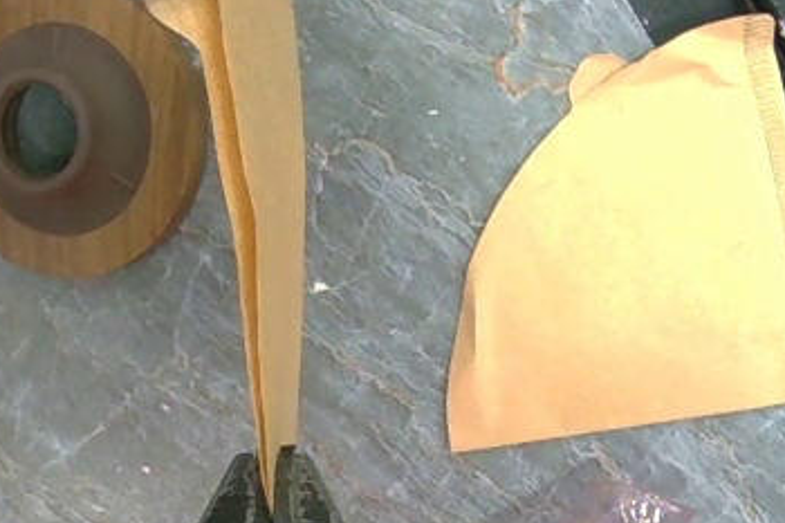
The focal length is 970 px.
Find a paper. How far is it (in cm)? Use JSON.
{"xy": [644, 295], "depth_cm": 29.1}
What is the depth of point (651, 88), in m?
0.28
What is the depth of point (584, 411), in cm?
30.4
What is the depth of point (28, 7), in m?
0.32
